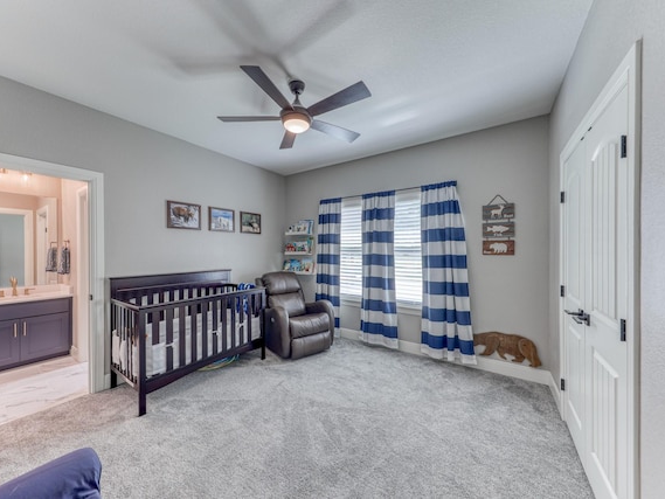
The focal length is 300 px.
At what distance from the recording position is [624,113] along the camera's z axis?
1.30 meters

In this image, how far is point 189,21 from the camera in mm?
1680

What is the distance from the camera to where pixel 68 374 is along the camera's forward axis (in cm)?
307

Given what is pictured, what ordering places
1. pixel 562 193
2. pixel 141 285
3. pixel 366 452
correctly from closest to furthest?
pixel 366 452 < pixel 562 193 < pixel 141 285

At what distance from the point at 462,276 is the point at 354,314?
1612 mm

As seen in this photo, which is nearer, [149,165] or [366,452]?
[366,452]

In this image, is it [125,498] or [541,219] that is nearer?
[125,498]

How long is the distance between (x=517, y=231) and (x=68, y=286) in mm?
5385

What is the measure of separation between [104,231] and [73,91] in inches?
47.4

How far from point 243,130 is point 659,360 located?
3.38 metres

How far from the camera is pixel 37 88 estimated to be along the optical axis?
90.9 inches

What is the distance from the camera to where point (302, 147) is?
146 inches

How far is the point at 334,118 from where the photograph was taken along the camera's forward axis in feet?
9.72

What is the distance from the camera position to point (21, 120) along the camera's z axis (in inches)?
88.5

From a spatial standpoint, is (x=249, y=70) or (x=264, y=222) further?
(x=264, y=222)

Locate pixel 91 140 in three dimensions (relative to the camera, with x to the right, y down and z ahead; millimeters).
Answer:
(-2244, -1010, 2655)

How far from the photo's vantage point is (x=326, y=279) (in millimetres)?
4423

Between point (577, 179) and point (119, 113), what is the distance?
3802 mm

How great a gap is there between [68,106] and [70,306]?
247 centimetres

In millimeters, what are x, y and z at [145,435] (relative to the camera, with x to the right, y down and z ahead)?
(-1325, 1314, 2036)

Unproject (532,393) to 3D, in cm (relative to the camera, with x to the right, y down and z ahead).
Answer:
(179, 129, 278)

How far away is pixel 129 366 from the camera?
2.49 m

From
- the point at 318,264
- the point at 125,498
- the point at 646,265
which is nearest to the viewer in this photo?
the point at 646,265
